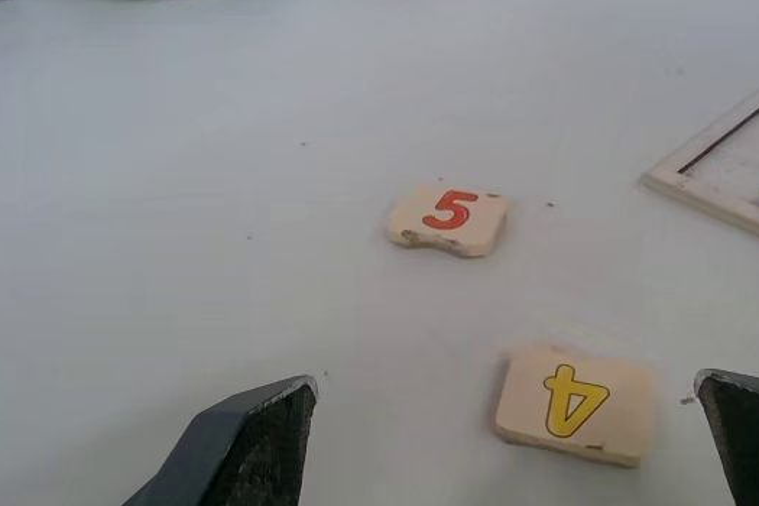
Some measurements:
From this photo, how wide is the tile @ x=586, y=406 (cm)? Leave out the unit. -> 3.6
